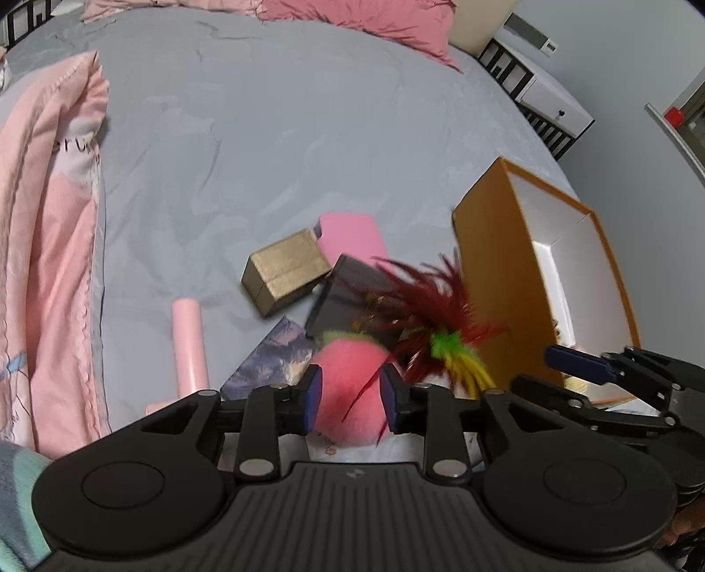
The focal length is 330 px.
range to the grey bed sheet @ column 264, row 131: 351mm
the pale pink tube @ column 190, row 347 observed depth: 217mm
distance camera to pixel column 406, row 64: 607mm
